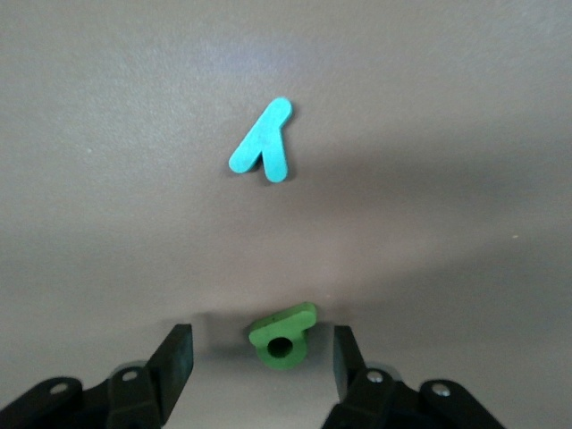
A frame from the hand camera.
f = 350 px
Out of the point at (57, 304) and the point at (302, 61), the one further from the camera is the point at (57, 304).
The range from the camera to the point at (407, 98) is one hundred thirty-nine millimetres.
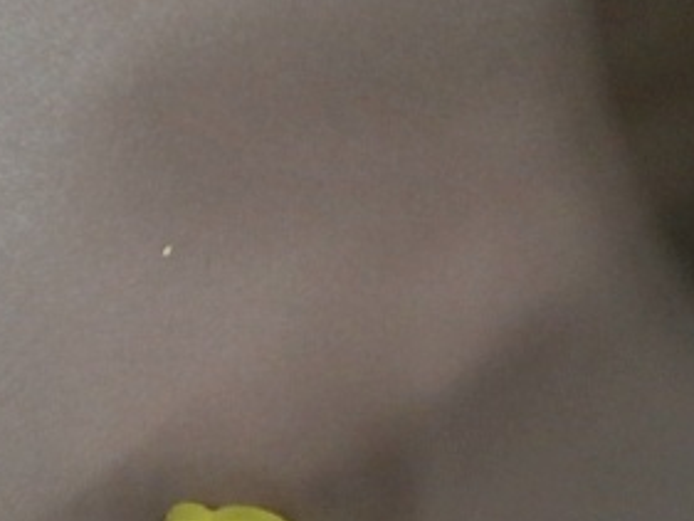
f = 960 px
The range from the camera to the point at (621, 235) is one hundred fifty-six millimetres.
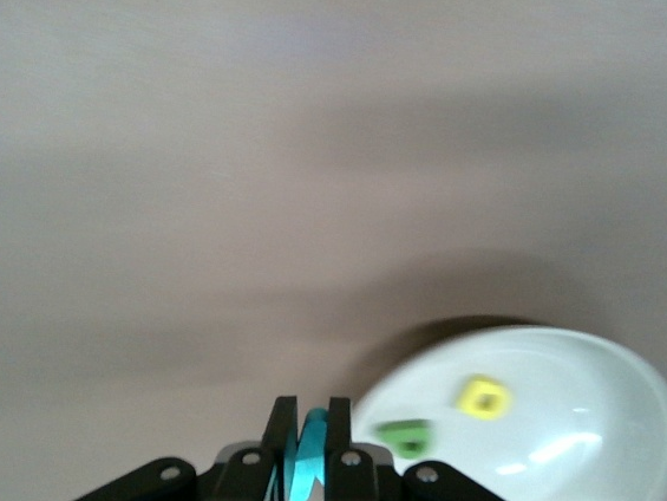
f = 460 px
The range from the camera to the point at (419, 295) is two hundred forty-seven millimetres.
